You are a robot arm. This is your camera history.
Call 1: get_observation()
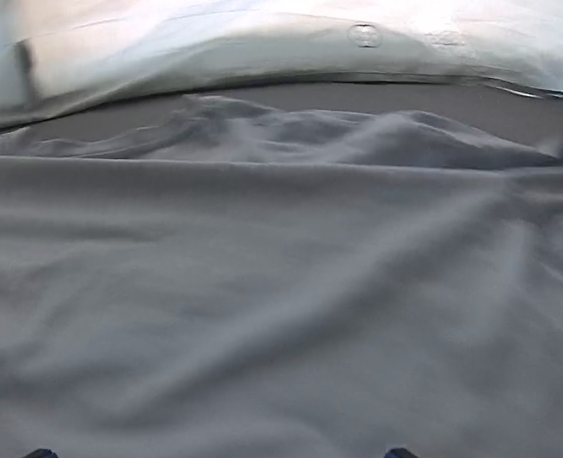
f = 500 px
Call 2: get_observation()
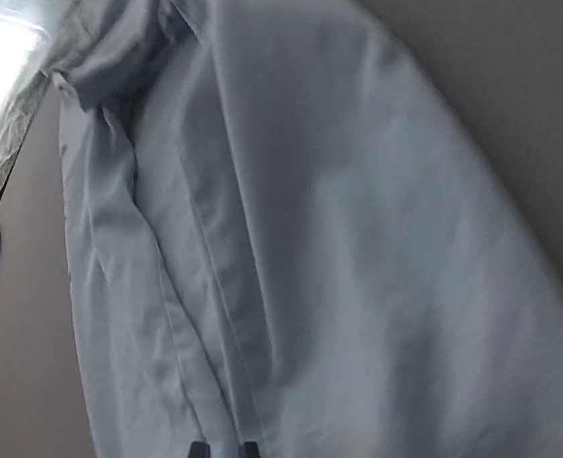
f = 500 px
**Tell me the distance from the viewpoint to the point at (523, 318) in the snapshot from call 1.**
23.9cm

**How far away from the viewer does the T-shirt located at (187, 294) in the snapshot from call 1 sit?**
25.0cm

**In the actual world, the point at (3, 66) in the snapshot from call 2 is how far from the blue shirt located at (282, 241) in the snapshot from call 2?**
64.8cm

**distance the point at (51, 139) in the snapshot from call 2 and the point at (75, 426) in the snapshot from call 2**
36.1cm

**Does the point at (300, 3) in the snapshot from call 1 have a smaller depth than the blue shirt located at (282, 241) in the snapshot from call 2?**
no

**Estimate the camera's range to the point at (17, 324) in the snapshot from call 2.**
54.7cm

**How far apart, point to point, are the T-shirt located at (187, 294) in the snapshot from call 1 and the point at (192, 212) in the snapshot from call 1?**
7.4cm

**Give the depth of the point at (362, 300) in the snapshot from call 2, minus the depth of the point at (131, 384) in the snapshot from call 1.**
-3.9cm

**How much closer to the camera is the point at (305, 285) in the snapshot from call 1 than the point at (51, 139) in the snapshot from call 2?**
30.3cm

